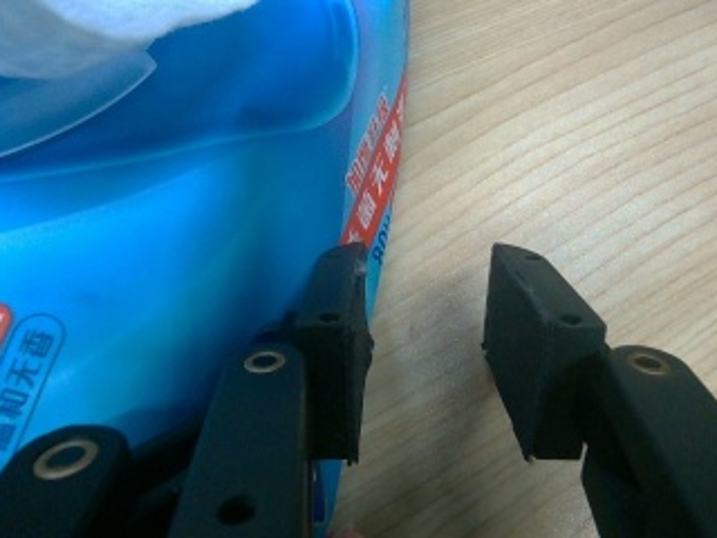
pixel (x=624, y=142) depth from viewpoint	132 millimeters
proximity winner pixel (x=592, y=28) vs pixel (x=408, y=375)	Pixel (x=408, y=375)
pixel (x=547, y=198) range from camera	127 millimeters
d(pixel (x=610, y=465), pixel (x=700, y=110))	120 millimeters
